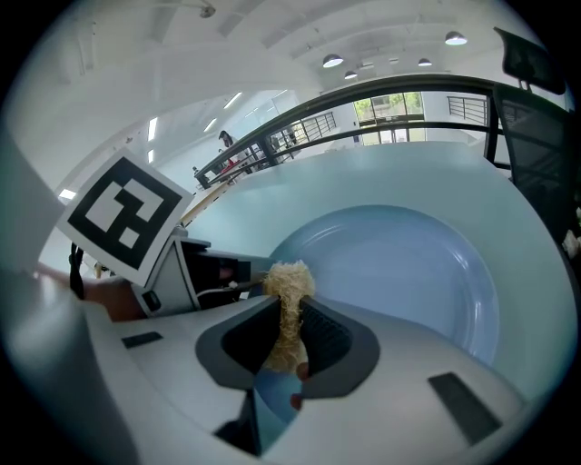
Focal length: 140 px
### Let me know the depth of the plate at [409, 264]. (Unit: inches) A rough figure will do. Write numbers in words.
five inches

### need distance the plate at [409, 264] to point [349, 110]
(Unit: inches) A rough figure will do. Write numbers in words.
two hundred seventy-seven inches

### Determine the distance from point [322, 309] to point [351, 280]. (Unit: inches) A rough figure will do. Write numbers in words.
three inches

